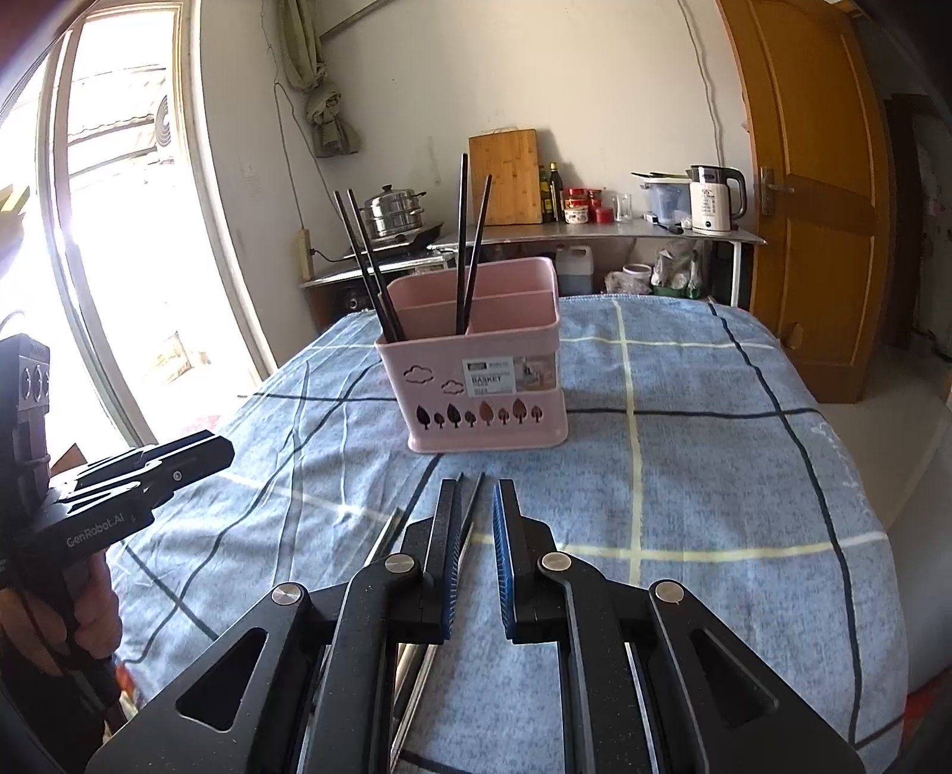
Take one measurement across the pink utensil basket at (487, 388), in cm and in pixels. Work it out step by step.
Real size ≈ 13.5 cm
Edge pixels: (384, 365), (557, 350)
Size in the image = √((557 - 384)² + (365 - 350)²) = 174 px
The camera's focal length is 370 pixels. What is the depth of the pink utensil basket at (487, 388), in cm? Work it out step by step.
Distance = focal length · real size / size in the image = 370 · 13.5 / 174 = 28.7 cm
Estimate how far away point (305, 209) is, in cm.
136.8
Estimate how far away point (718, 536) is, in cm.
19.0
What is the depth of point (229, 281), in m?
1.165
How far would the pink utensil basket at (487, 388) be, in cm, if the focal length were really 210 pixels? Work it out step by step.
Distance = focal length · real size / size in the image = 210 · 13.5 / 174 = 16.3 cm
